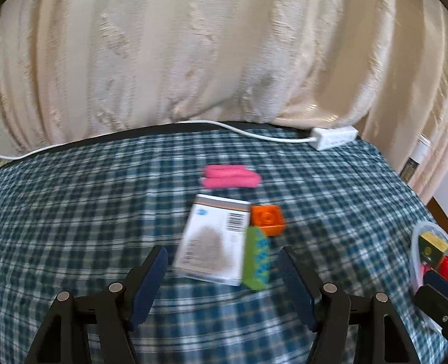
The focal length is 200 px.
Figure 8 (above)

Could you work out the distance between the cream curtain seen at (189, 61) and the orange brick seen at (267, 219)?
roughly 32.3 cm
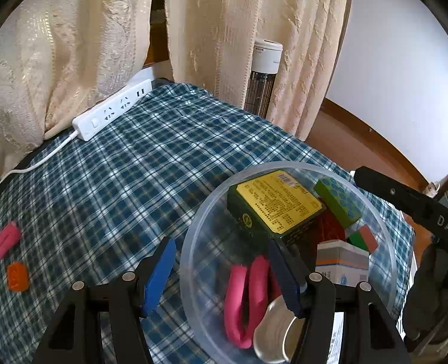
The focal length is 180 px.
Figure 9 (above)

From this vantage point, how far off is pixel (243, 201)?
roughly 15.6 cm
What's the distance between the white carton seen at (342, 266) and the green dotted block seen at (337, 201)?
roughly 7.2 cm
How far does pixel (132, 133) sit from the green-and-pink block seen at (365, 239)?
roughly 35.0 cm
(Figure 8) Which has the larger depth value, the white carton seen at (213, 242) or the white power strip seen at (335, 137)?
the white power strip
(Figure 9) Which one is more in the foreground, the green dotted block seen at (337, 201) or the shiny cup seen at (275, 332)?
the shiny cup
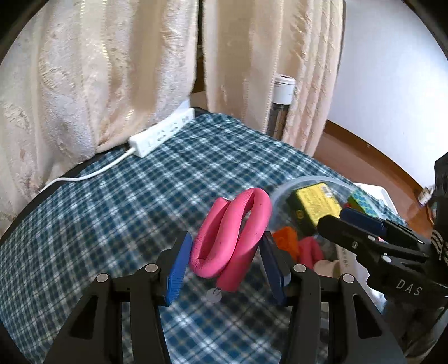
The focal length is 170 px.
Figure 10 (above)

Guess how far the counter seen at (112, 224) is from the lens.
roughly 21.7 cm
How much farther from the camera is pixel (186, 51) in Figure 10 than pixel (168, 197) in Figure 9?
6.0 cm
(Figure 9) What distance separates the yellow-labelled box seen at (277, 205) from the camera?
roughly 15.5 cm
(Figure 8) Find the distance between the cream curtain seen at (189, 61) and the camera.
roughly 32.6 cm
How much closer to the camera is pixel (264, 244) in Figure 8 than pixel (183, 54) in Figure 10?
6.4 cm
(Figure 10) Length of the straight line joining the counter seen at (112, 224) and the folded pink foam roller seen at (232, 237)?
roughly 20.8 cm
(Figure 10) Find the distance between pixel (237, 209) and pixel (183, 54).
roughly 31.2 cm
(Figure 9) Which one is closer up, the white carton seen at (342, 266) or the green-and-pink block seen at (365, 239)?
the white carton
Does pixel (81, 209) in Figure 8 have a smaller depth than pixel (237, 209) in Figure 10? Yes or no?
no
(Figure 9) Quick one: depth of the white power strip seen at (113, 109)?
roughly 28.1 cm
